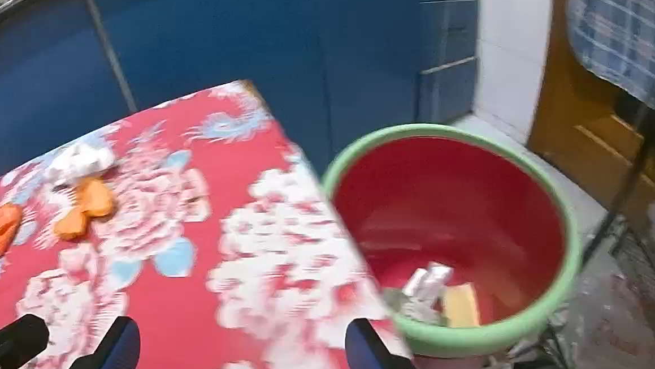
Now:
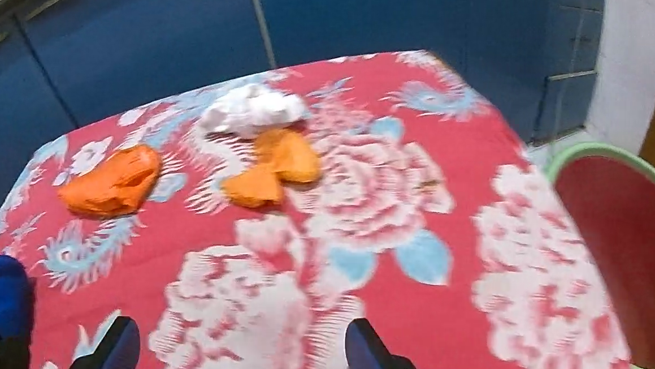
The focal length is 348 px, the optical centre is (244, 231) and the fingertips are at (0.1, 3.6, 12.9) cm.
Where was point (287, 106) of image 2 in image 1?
[98, 158]
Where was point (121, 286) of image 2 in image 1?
out of view
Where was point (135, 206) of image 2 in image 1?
[3, 250]
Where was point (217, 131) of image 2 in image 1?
[58, 184]
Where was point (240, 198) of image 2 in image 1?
[62, 235]
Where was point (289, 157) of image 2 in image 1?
[91, 199]
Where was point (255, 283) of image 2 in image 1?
[66, 292]
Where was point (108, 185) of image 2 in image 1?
out of view
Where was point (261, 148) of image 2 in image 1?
[78, 194]
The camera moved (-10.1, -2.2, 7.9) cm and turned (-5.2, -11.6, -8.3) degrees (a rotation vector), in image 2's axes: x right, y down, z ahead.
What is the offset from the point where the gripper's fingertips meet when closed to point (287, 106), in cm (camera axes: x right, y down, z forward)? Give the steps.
Match in image 1: (98, 158)
Lens distortion: too large to triangulate
Depth ≈ 26.2 cm
Right of the camera ≈ 3.4 cm
Down from the camera ≈ -9.9 cm
Offset = (right, down, depth) - fingertips = (3.4, -9.9, 26.2) - (0.1, 3.6, 12.9) = (3.3, -13.5, 13.3) cm
Between the fingers? no
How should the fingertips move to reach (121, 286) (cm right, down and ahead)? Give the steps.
Match in image 1: out of view, so can't triangulate
Depth ≈ 22.8 cm
Right of the camera ≈ -8.5 cm
Down from the camera ≈ 3.8 cm
Offset = (right, down, depth) - fingertips = (-8.5, 3.8, 22.8) - (0.1, 3.6, 12.9) = (-8.6, 0.2, 9.9) cm
Between the fingers? no
